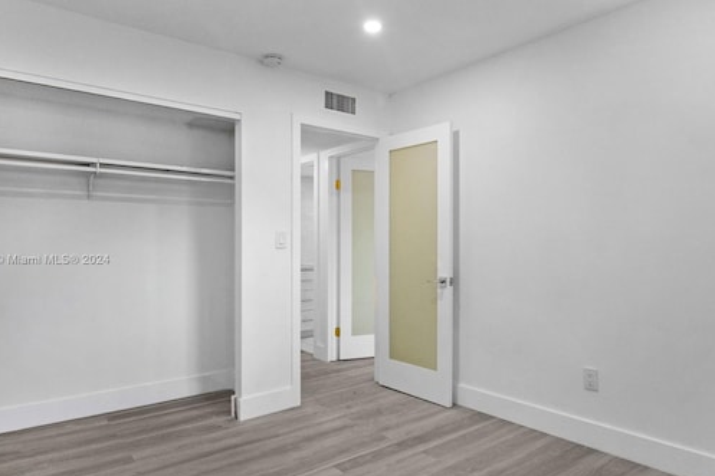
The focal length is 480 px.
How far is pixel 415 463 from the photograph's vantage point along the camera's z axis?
2661mm

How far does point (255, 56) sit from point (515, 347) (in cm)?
280

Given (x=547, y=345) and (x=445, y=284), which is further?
(x=445, y=284)

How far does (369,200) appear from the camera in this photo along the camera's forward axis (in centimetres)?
547

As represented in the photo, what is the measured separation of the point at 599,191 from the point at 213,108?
8.54ft

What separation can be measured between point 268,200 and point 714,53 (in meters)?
2.85

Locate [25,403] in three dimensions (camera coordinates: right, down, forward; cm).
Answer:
(-220, 110, 329)

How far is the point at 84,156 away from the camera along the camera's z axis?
3.58m

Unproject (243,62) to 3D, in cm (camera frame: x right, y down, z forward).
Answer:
(-81, -126, 361)

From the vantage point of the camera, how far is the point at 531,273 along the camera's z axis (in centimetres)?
322

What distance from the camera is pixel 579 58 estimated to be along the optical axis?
2.99 metres

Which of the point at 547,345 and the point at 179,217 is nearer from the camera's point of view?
the point at 547,345

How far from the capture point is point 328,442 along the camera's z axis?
2992 millimetres

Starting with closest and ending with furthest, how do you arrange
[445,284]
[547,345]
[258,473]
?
1. [258,473]
2. [547,345]
3. [445,284]

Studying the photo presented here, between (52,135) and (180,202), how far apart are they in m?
0.94

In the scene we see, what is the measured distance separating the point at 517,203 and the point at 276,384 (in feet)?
7.25

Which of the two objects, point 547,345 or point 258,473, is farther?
point 547,345

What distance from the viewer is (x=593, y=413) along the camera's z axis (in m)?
2.83

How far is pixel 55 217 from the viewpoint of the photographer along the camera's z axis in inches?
136

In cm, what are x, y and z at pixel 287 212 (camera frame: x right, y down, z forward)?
(-53, -19, 375)

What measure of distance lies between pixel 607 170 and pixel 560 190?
0.32m

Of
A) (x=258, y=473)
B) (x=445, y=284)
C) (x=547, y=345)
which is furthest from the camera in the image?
(x=445, y=284)

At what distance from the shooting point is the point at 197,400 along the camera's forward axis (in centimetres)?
387
